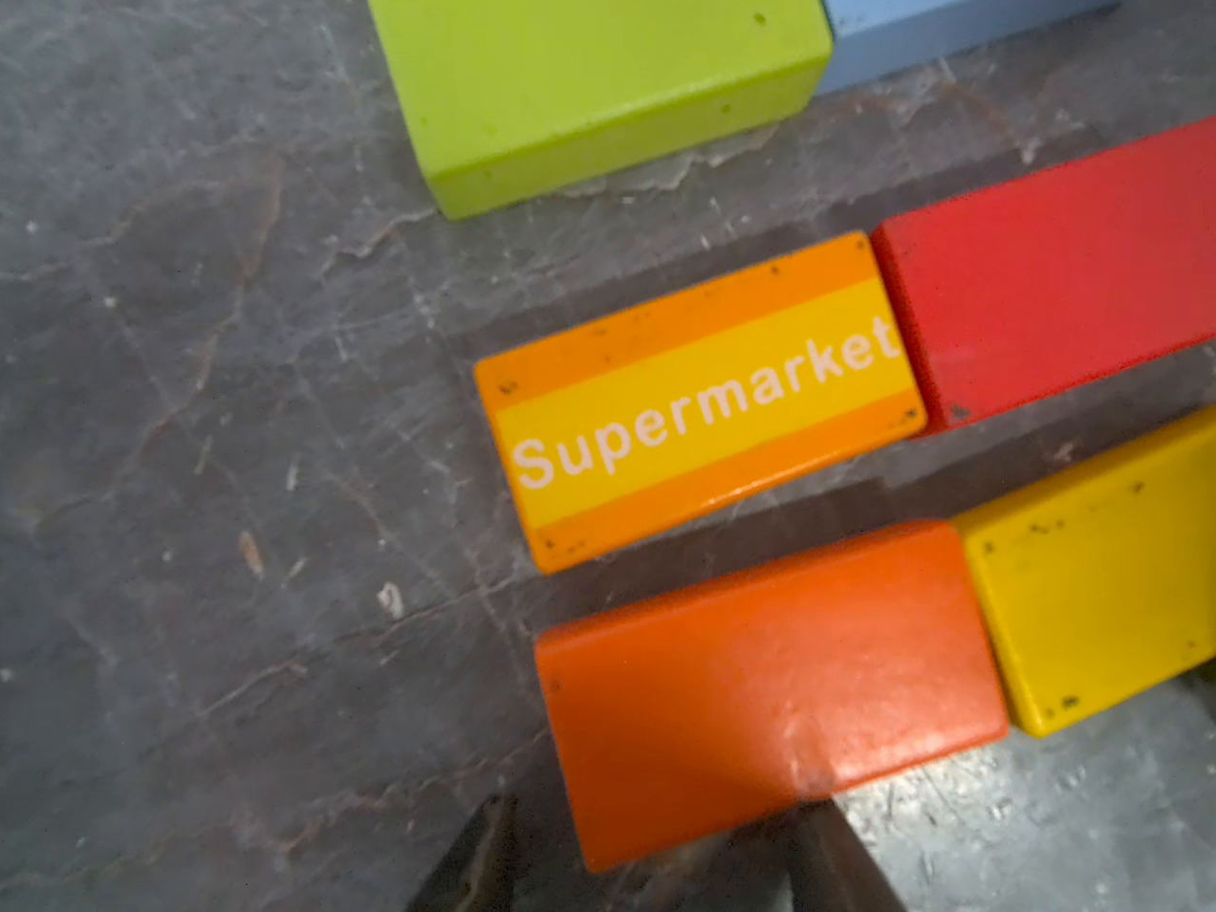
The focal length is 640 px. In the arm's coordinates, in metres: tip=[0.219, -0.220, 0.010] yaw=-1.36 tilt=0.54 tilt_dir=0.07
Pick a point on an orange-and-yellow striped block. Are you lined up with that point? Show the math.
Orange-and-yellow striped block: pixel (701, 401)
Where the gripper would land: (649, 843)
Gap right in the picture ≈ 0.007 m
Gap up in the picture ≈ 0.060 m
Picture right, in the arm's axes = (cos(yaw), sin(yaw)) = (cos(-1.36), sin(-1.36)) = (0.209, -0.978)
Picture up, in the arm's axes = (-sin(yaw), cos(yaw)) = (0.978, 0.209)
Move = gap right × picture right + gap up × picture up = 0.007 × (0.209, -0.978) + 0.060 × (0.978, 0.209) = (0.060, 0.006) m
Target = tip + move = (0.219, -0.220) + (0.060, 0.006) = (0.279, -0.214) m
Length of the move = √(0.060² + 0.006²) = 0.060 m
Lined up (within 0.02 m)? 0.060 ≥ 0.02, so no
